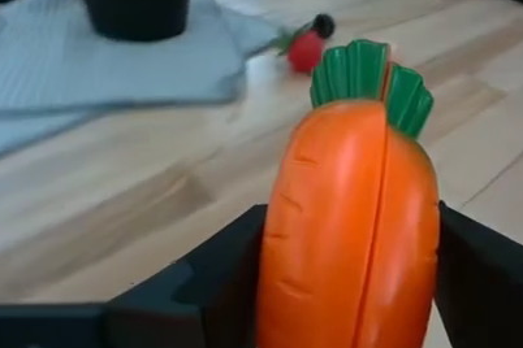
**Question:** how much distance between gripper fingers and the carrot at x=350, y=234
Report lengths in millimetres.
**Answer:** around 33 millimetres

